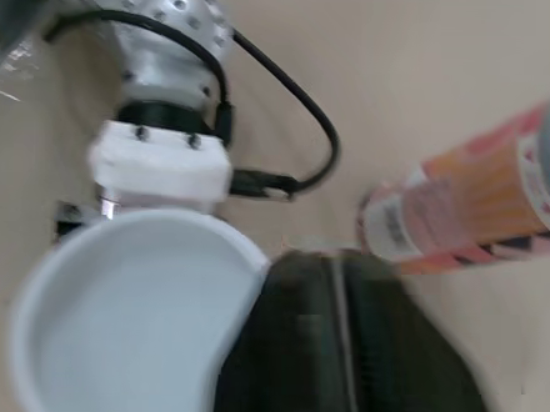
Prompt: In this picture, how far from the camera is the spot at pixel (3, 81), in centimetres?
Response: Around 26.9cm

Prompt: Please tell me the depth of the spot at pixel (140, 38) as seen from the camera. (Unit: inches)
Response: Around 9.2in

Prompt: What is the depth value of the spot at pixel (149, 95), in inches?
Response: Around 9.1in

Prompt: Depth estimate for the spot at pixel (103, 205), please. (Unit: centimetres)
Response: Around 17.9cm

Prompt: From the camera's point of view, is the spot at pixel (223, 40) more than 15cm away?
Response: Yes

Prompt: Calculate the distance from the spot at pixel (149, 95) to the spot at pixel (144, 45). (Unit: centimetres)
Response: Around 2.5cm

